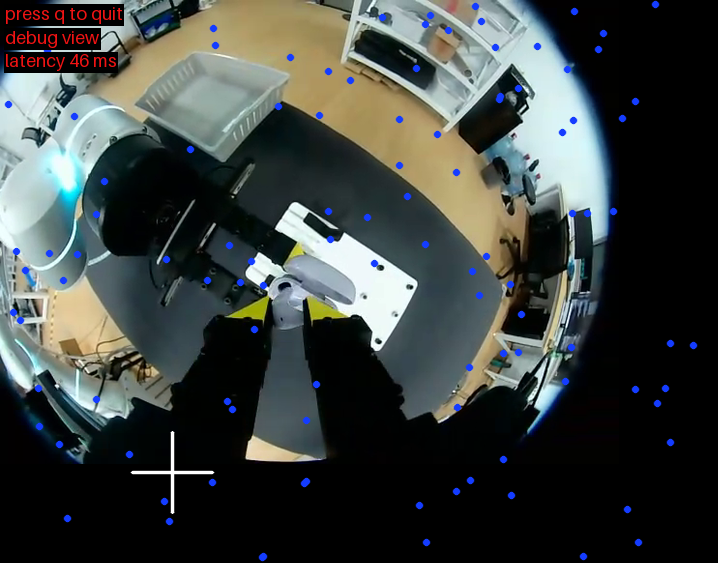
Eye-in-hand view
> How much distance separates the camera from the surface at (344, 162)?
approx. 395 mm
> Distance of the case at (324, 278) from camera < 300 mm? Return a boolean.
true
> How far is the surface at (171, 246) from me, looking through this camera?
approx. 121 mm
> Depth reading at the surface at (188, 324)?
approx. 318 mm
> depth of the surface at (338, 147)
approx. 403 mm
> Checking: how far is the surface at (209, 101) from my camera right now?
approx. 418 mm
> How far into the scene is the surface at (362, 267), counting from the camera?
approx. 350 mm
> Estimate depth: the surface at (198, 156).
approx. 383 mm
